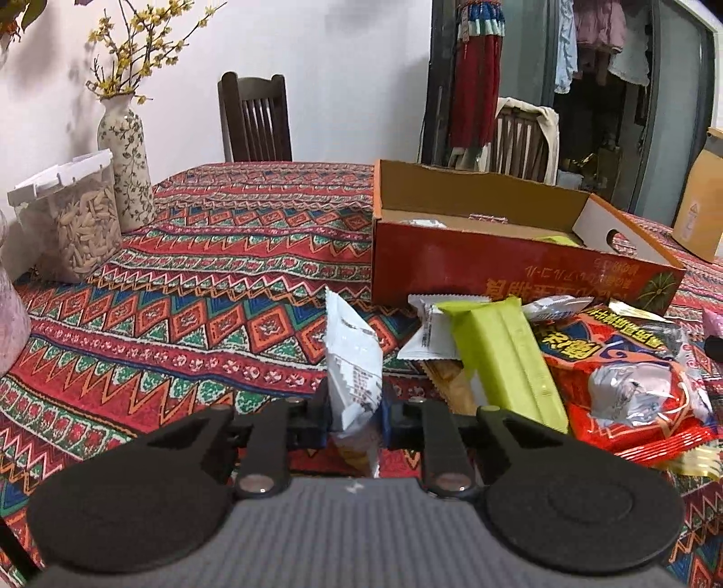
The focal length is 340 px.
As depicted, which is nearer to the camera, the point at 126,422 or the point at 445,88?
the point at 126,422

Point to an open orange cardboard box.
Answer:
(520, 271)

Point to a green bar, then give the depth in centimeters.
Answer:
[506,362], 15.2 centimeters

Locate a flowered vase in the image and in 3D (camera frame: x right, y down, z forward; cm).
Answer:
(126, 163), at (-30.3, -18.3, 34.1)

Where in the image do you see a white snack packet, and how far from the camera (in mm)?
[352, 362], 123 mm

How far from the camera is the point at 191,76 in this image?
1.878 feet

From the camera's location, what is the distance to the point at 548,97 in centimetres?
156.6

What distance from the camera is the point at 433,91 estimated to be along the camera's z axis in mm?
1538

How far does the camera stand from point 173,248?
1.127 ft

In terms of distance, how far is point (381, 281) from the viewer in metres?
0.26

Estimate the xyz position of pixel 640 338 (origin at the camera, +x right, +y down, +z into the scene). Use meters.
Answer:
(0.173, 0.022, 0.152)

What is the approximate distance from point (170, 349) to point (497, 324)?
0.707 ft

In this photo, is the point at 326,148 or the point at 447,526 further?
the point at 326,148

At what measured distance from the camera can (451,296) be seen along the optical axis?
0.809 feet

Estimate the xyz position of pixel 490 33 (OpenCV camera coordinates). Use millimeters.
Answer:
(594, -1195, 1062)

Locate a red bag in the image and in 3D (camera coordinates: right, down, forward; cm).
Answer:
[632,384], at (13.5, 4.0, 12.0)

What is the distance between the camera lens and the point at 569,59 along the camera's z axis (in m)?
1.67

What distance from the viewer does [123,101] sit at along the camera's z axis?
304 millimetres

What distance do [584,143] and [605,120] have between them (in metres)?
0.45

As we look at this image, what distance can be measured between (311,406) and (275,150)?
1.13 m

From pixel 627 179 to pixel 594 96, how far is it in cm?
100.3

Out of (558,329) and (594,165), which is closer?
(558,329)
